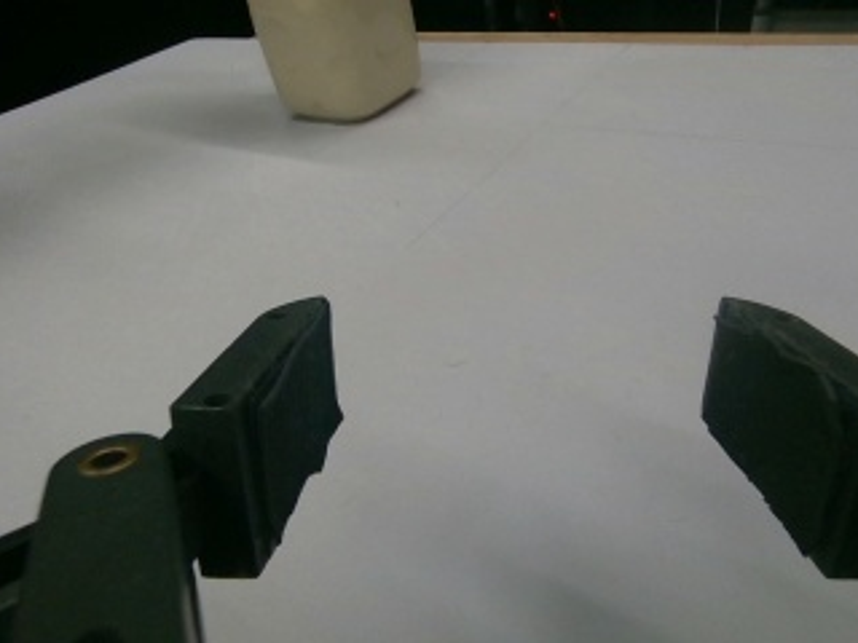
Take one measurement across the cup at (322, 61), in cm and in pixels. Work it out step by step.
True size ≈ 9.7 cm
Edges: (266, 61), (419, 61)
Size in the image = 419 − 266 = 153 px
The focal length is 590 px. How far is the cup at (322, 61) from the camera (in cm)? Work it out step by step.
Distance from the camera = focal length × true size ÷ size in the image = 590 × 9.7 ÷ 153 = 37.4 cm
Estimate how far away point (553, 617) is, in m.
0.126
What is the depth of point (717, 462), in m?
0.149
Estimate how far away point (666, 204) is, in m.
0.246
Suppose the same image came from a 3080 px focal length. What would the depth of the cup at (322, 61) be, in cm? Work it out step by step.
Distance from the camera = focal length × true size ÷ size in the image = 3080 × 9.7 ÷ 153 = 195.3 cm
